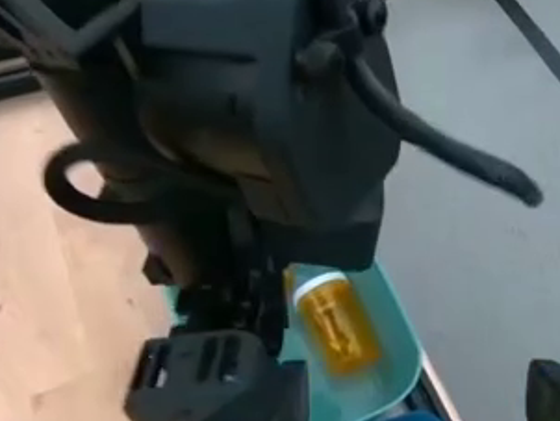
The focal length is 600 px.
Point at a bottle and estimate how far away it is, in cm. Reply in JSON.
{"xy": [338, 323], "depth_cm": 44.4}
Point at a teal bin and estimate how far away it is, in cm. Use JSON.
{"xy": [349, 397], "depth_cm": 44.5}
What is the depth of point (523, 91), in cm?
181.8
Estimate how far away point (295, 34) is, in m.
0.152
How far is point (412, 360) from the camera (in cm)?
39.4
